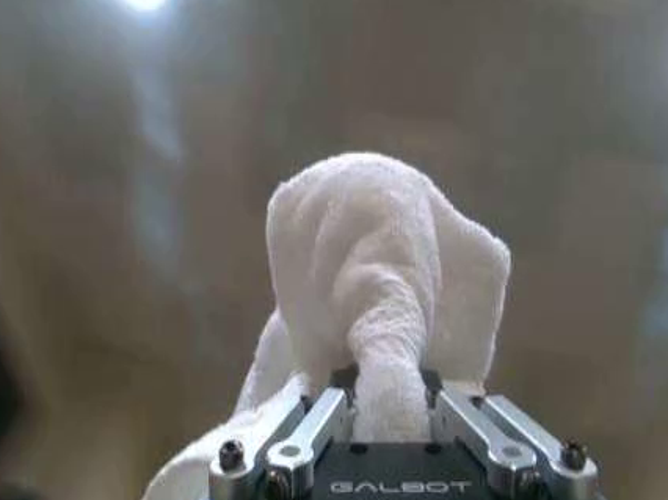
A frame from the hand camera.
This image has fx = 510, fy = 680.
What's the straight distance from the spot at (x=71, y=364) over to the spot at (x=14, y=96)? Answer in m.
Answer:
About 0.76 meters.
Which is at less depth: the spot at (x=358, y=35) or the spot at (x=41, y=181)?
Answer:
The spot at (x=358, y=35).
Looking at this photo, what's the depth of the spot at (x=25, y=209)? Answer in m.
Answer:
About 1.48 meters.
The spot at (x=22, y=157) nearer to the lens than the spot at (x=71, y=364)? Answer yes or no.
Answer:
Yes.
